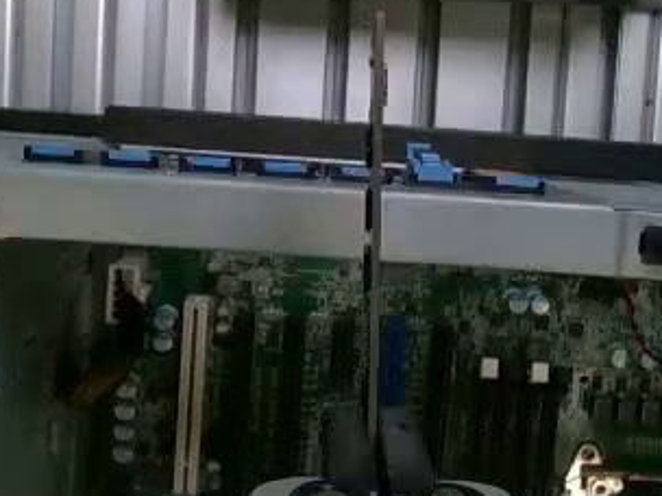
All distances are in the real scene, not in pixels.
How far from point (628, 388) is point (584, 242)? 7.4 in
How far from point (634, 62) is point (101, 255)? 9.6 in
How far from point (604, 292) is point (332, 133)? 5.2 in
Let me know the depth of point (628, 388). 14.7 in
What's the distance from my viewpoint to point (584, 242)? 8.2 in
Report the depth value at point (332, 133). 14.0 in
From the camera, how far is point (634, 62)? 14.7 in
